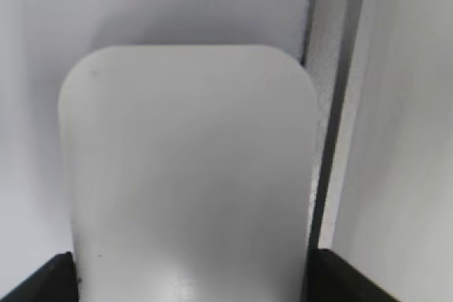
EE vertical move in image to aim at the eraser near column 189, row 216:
up
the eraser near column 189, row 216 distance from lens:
4.2 inches
